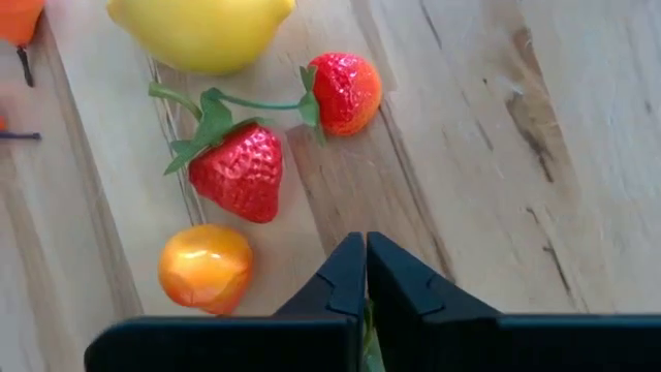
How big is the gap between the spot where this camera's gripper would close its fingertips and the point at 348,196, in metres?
0.02

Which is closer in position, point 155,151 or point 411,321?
point 411,321

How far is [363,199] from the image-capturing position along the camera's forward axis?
120 mm

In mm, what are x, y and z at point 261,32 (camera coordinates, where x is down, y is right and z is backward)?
(-46, -23, -99)

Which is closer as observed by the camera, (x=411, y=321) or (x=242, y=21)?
(x=411, y=321)

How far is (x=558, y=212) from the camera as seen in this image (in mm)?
107

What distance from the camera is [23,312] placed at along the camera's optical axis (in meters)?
0.16

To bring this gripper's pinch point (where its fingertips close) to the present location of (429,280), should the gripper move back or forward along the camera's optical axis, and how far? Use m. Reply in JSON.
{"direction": "back", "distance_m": 0.039}

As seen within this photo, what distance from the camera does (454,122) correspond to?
11.2 cm

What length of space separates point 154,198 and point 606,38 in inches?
6.74

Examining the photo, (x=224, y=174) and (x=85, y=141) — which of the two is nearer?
(x=224, y=174)

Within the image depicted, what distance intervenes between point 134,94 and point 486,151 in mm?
140

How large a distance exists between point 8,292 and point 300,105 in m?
0.17

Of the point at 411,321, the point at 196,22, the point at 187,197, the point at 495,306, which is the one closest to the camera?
the point at 411,321

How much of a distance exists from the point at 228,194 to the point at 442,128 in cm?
7.3

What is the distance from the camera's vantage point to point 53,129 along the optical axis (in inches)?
5.85

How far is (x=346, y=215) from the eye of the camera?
0.12m

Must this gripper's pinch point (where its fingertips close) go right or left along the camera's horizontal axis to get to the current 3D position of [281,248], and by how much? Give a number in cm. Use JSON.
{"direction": "left", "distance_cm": 3.2}

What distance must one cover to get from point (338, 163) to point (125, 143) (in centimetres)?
9.3

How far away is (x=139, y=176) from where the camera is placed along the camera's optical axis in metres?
0.14

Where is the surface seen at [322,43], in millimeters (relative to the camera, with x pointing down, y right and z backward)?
(-51, -5, -120)

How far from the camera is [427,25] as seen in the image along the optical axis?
112 millimetres

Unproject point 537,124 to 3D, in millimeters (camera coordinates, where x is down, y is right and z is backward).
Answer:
(-20, 64, -106)

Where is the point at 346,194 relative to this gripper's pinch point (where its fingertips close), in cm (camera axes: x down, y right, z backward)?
(-1.5, -0.7, -1.2)

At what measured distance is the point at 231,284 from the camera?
0.11 m

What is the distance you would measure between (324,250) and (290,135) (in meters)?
0.04

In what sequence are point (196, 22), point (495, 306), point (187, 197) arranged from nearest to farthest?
point (196, 22)
point (495, 306)
point (187, 197)
